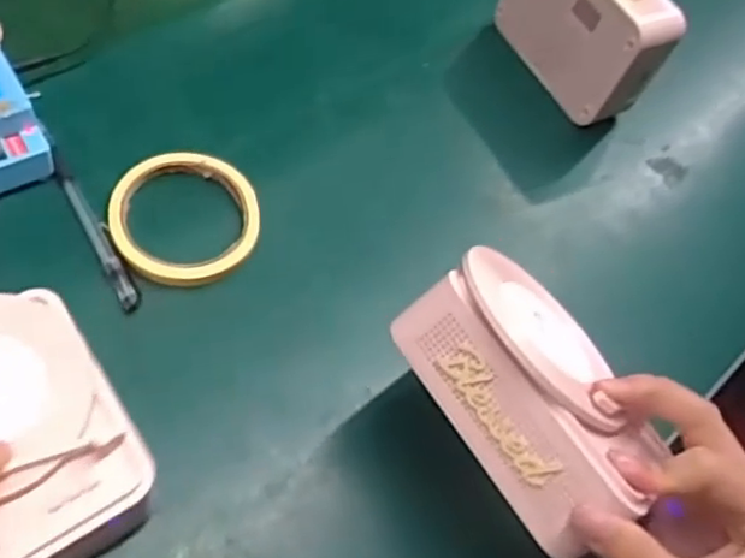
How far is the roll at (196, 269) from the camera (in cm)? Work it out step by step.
Opposite edges: (105, 219), (261, 219)
Real size: about 9.8 cm
Apparent size = 261 - 105 = 156 px
Focal length: about 790 px
Distance from the camera = focal length * real size / apparent size = 790 * 9.8 / 156 = 49.6 cm
